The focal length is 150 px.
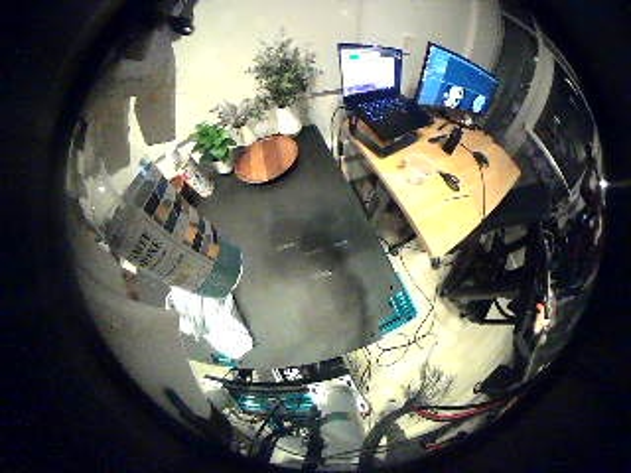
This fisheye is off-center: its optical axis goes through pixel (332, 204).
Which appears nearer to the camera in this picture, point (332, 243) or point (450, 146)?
point (332, 243)

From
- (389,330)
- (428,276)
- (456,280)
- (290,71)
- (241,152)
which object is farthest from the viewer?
(428,276)

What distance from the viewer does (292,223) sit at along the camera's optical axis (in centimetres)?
43.3

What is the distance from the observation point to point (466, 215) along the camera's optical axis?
44.1 cm

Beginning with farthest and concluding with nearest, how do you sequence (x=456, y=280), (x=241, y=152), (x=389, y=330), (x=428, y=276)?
(x=428, y=276) → (x=456, y=280) → (x=241, y=152) → (x=389, y=330)

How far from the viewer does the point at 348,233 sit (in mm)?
415

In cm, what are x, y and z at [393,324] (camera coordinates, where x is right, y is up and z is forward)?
(14.9, -31.8, 29.0)

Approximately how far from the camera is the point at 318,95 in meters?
0.633

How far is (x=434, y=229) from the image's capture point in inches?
16.53

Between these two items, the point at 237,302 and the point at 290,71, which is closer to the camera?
the point at 237,302

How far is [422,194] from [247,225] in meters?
0.615

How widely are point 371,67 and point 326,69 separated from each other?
209mm

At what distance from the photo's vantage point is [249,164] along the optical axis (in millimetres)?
519

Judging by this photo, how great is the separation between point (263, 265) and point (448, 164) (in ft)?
2.783

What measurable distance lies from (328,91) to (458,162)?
747mm

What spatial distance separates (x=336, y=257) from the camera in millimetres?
380

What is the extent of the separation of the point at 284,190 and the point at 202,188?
34.4 centimetres

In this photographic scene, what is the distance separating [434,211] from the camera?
17.91 inches

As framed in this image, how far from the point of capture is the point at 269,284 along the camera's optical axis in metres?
0.336

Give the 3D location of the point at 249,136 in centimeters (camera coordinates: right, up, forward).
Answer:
(-38.1, 28.0, 57.1)

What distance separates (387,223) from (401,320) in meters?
1.003

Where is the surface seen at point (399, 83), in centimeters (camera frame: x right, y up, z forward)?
(32.4, 58.7, 58.6)

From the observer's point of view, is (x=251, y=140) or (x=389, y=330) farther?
(x=251, y=140)
